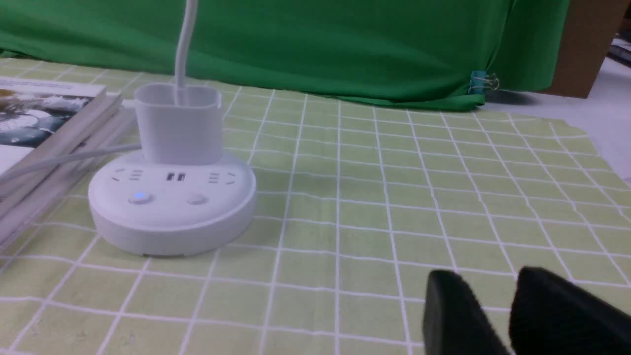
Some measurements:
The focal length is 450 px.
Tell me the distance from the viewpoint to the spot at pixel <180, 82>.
Around 38.8 centimetres.
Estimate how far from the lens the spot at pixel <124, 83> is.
The spot at pixel <124, 83> sits about 63.5 centimetres away.
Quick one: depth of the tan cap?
I can't find the tan cap in this picture.
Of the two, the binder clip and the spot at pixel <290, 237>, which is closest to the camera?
It looks like the spot at pixel <290, 237> is nearer.
